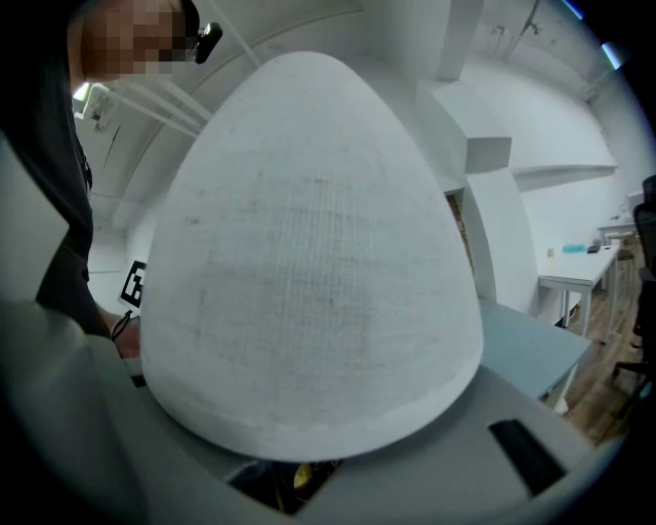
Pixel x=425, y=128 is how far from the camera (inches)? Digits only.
29.6
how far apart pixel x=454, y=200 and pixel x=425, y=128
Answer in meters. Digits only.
0.526
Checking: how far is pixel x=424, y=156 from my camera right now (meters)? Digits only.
0.768
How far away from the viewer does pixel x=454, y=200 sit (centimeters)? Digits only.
83.6
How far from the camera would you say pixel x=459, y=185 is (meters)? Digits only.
0.717
